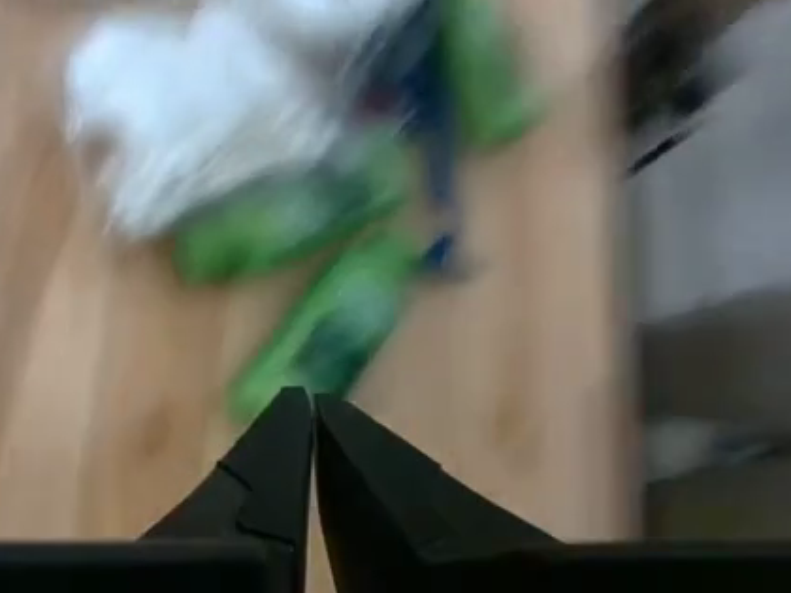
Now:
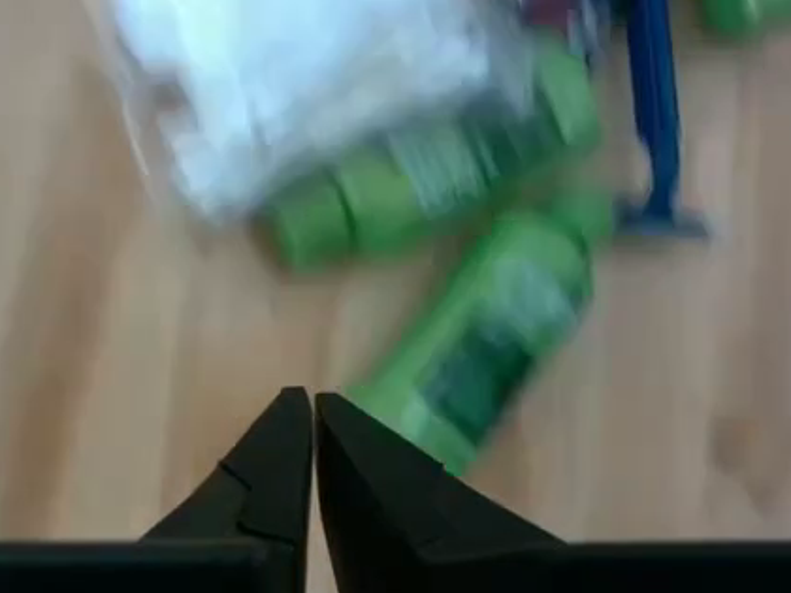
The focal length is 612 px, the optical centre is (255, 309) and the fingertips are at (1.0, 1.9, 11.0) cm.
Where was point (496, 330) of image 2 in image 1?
[340, 332]
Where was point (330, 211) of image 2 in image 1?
[222, 242]
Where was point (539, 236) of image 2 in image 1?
[368, 266]
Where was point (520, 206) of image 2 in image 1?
[354, 245]
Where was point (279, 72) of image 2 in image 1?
[192, 136]
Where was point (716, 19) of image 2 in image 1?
[474, 134]
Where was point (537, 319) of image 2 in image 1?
[368, 325]
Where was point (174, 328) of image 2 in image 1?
[100, 321]
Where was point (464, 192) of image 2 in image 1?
[314, 233]
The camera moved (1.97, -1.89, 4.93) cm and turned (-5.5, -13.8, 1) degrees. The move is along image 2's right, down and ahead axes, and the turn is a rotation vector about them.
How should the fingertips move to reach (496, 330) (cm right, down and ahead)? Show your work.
Same point in image 1: (340, 332)
Lens distortion: small
Without the rotation = (340, 332) rotated by (5.5, 13.8, -1) degrees = (499, 270)
Parallax in y = 270 - 330 = -60 px
Pixels from centre = 270 - 309 = -39 px
Depth = (focal length * move down - pixels from centre * move ahead) / parallax = (612 * (-1.89) - (-39) * 4.93) / (-60) = (-1156.68 - (-192.27)) / (-60) = -964.41 / (-60) = 16.1 cm
Right of the camera = (x - centre x) * depth / focal length = (496 - 255) * 16.1 / 612 = 6.3 cm
Down from the camera = (y - centre y) * depth / focal length = (330 - 309) * 16.1 / 612 = 0.6 cm
From the fingertips = (right, down, depth) - fingertips = (6.3, 0.6, 16.1) - (1.0, 1.9, 11.0) = (5.3, -1.3, 5.1) cm
If I closed now, would that point be between the fingertips? no
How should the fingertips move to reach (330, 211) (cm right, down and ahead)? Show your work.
Same point in image 1: (222, 242)
Lens distortion: small
Without the rotation = (222, 242) rotated by (5.5, 13.8, -1) degrees = (370, 179)
Parallax in x = 370 - 330 = 40 px
Pixels from centre = 370 - 255 = 115 px
Depth = (focal length * move right - pixels from centre * move ahead) / parallax = (612 * 1.97 - 115 * 4.93) / 40 = (1205.64 - 566.95) / 40 = 638.69 / 40 = 16.0 cm
Right of the camera = (x - centre x) * depth / focal length = (330 - 255) * 16.0 / 612 = 2.0 cm
Down from the camera = (y - centre y) * depth / focal length = (211 - 309) * 16.0 / 612 = -2.6 cm
From the fingertips = (right, down, depth) - fingertips = (2.0, -2.6, 16.0) - (1.0, 1.9, 11.0) = (1.0, -4.5, 5.0) cm
If I closed now, would that point be between the fingertips? no
